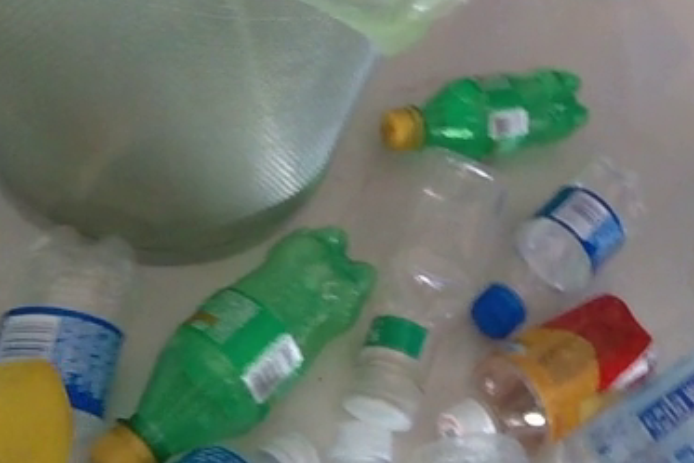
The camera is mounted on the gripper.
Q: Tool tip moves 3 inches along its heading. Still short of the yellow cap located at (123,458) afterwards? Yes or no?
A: yes
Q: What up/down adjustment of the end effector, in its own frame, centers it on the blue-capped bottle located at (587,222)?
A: 7.4 inches down
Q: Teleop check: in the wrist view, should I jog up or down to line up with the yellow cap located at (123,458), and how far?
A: 7.6 inches down
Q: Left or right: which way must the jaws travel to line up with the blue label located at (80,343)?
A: left
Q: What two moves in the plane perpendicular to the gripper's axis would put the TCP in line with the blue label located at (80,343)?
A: 6.0 inches left / 6.1 inches down
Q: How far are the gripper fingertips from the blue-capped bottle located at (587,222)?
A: 15.4 inches
